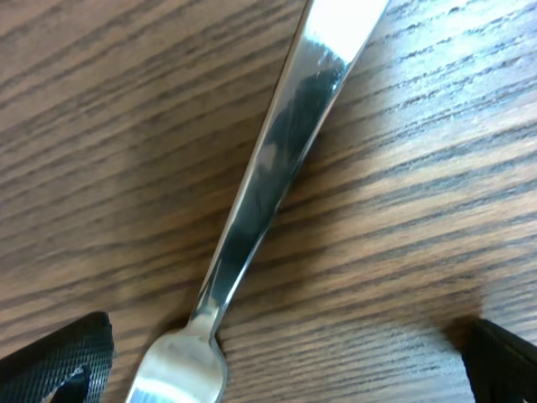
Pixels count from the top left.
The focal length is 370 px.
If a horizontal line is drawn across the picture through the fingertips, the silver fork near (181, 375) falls below it.
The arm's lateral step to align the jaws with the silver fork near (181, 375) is 30 mm to the left.
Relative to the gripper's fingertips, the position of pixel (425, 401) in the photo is lower.
